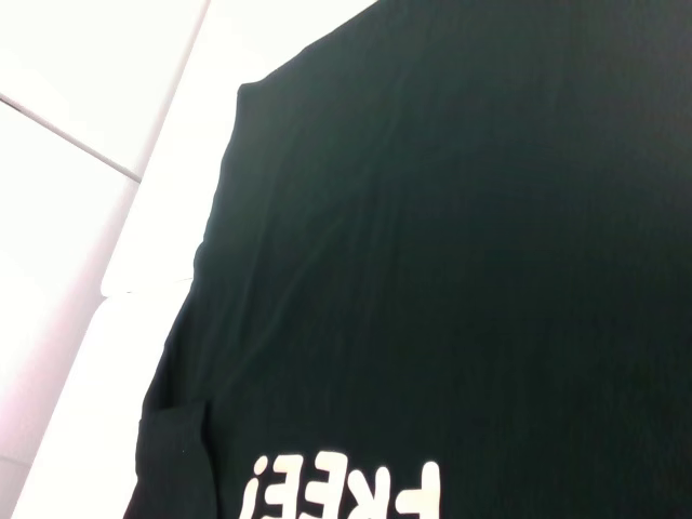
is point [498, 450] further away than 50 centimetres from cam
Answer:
No
